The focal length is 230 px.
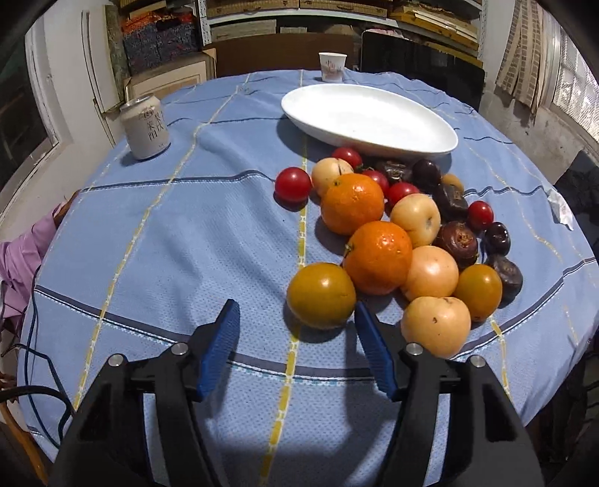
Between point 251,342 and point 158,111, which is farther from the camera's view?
point 158,111

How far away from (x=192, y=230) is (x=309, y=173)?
126mm

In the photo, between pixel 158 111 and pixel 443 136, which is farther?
pixel 443 136

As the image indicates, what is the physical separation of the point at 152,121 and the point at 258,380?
32.4 cm

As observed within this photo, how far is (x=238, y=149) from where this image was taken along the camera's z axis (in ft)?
0.820

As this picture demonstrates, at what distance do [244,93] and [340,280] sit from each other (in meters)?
0.490

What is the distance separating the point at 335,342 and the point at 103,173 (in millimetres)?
387

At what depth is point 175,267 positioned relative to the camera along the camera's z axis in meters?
0.156

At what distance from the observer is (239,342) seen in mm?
124

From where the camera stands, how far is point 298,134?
0.916 ft

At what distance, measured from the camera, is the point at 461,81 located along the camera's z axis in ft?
3.179

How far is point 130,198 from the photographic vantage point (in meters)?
0.211

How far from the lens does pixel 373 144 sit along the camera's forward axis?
19.7 cm

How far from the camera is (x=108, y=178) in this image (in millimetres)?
243

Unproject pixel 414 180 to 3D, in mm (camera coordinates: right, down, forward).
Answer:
(123, -70, 211)

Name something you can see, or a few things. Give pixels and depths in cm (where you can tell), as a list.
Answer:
- empty white plate [431,144]
- yellow-orange fruit [321,294]: 11.2 cm

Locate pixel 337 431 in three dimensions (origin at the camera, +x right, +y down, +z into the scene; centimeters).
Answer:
(2.2, 9.6, 9.0)

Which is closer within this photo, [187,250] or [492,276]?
[492,276]
